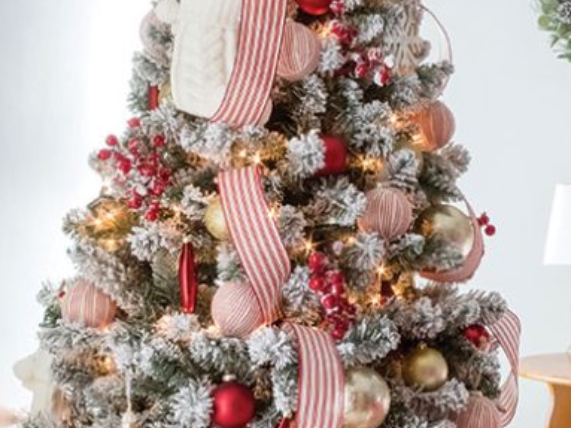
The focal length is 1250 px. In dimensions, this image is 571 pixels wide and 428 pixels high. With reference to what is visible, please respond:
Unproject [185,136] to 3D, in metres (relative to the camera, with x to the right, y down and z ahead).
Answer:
(-0.13, -0.10, 1.66)

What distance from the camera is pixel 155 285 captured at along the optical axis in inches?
67.1

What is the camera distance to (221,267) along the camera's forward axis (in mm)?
1629

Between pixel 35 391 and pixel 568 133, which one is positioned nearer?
pixel 35 391

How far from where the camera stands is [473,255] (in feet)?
6.08

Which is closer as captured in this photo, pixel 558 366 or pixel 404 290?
pixel 404 290

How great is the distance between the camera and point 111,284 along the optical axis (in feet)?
5.42

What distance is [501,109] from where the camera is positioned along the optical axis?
3.78 m

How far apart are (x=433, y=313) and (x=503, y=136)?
7.10 ft

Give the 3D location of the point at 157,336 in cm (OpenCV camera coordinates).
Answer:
(-16, 16, 162)

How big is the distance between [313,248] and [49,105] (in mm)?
760

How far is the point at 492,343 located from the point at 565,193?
1.51 metres

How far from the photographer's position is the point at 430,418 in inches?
66.8

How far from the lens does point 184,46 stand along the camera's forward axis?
1633mm

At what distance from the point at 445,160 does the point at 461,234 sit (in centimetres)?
13

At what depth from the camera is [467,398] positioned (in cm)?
169

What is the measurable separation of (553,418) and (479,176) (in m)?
0.84

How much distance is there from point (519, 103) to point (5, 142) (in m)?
2.08

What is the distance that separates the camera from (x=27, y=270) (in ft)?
6.95

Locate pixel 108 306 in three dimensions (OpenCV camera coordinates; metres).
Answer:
(-0.23, 0.12, 1.67)

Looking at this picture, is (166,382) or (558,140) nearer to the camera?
(166,382)
